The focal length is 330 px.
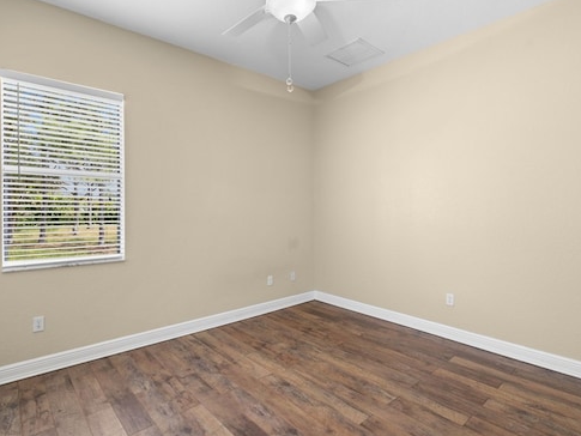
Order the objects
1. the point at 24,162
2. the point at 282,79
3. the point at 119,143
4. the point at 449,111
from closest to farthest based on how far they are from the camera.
the point at 24,162 → the point at 119,143 → the point at 449,111 → the point at 282,79

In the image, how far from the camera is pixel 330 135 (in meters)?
4.59

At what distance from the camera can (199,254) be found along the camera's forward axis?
3.55 metres

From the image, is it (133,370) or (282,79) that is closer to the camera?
(133,370)

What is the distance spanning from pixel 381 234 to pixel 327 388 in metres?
2.06

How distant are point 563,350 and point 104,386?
12.0 feet

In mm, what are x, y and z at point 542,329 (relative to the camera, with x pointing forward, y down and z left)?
(2989, 947, -2120)

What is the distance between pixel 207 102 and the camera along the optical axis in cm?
357

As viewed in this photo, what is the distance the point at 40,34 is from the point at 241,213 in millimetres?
2486

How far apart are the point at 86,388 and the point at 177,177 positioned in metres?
1.99

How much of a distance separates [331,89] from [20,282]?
13.4 feet

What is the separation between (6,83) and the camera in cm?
234

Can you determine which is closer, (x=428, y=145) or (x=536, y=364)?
(x=536, y=364)

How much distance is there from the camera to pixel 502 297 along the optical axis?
10.5 feet

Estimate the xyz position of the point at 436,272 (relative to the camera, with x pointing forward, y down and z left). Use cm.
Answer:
(362, 57, -152)

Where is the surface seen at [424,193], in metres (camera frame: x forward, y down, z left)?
(3.69, -0.27, -1.44)

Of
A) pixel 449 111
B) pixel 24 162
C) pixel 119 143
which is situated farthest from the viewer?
pixel 449 111

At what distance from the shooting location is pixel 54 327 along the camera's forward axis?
2601 mm

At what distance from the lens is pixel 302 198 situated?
15.3ft

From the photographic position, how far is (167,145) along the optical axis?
128 inches

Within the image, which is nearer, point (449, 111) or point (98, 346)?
point (98, 346)

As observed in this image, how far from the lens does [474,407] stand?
7.69ft

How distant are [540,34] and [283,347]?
354 cm
